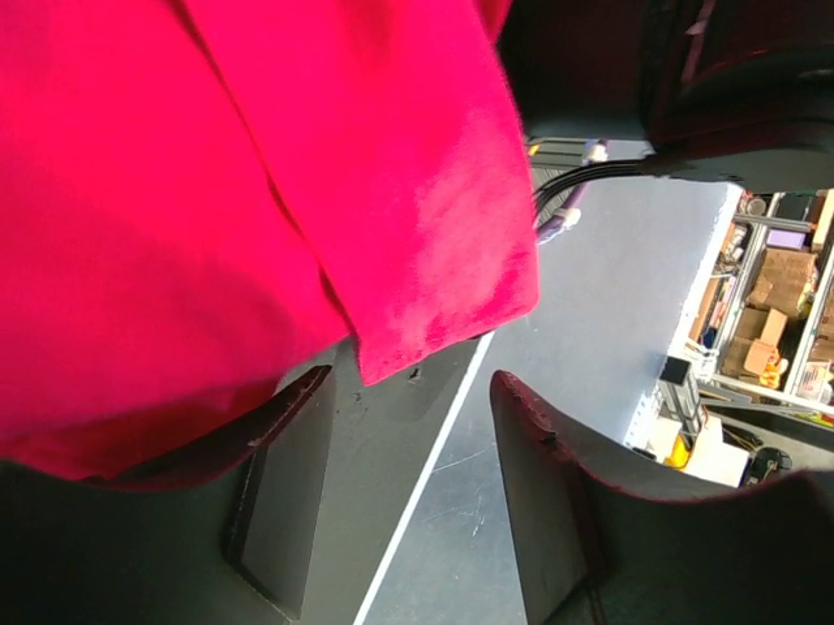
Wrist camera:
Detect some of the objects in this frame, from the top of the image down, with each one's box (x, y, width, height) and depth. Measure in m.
- purple box: [768, 229, 39, 21]; 2.335 m
- cardboard box: [748, 249, 68, 70]; 2.347 m
- cardboard box: [722, 307, 65, 75]; 2.346 m
- yellow object: [758, 349, 25, 40]; 2.283 m
- yellow object: [663, 435, 28, 35]; 0.672 m

